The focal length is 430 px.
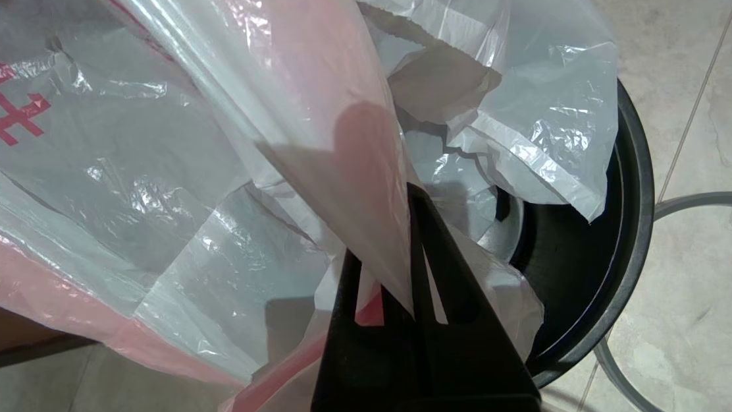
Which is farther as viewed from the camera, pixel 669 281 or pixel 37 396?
pixel 37 396

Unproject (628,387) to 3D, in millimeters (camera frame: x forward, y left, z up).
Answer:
(442, -273, -190)

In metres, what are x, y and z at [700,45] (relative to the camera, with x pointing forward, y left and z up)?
(0.463, -0.361, 0.173)

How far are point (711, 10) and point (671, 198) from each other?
0.209 metres

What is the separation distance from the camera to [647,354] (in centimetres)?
44.2

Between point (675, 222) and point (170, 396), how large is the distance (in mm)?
654

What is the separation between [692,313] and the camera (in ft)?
1.432

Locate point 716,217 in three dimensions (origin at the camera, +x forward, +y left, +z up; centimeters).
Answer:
(44.2, -36.3, -1.2)

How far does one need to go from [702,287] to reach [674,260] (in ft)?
0.119

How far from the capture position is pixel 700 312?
435 millimetres

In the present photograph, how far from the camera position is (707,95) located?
17.98 inches

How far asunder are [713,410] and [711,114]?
303mm

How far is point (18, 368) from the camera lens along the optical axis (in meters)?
0.631

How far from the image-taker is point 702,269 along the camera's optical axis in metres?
0.439

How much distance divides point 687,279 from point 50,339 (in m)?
0.767

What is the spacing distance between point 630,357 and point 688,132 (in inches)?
9.75

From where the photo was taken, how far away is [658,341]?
44.1 cm

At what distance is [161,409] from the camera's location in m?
0.572

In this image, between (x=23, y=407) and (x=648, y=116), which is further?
(x=23, y=407)

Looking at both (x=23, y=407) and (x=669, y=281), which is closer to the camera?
(x=669, y=281)

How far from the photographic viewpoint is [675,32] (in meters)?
0.470
